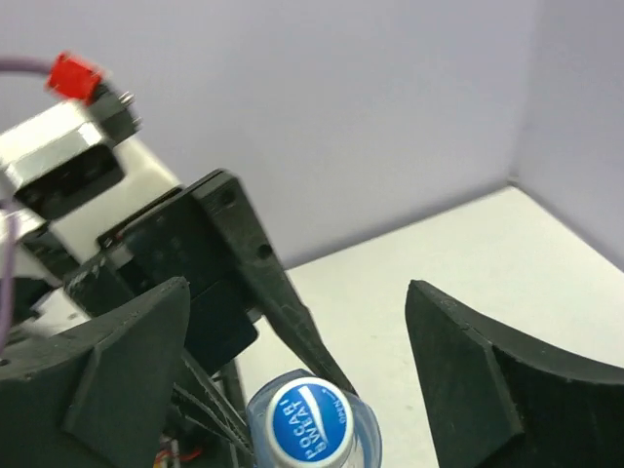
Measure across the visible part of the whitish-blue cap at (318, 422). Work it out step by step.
Physical span ≈ 3.0 cm
Endpoints: (266, 422), (353, 422)
Apparent span = 353 - 266 = 87 px
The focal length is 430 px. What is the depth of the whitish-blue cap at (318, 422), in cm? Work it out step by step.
Distance from the camera = focal length * physical span / apparent span = 430 * 3.0 / 87 = 14.8 cm
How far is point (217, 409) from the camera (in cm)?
18.7
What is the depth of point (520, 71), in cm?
82.5
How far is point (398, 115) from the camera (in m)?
0.788
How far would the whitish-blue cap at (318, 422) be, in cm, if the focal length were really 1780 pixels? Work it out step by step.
Distance from the camera = focal length * physical span / apparent span = 1780 * 3.0 / 87 = 61.4 cm
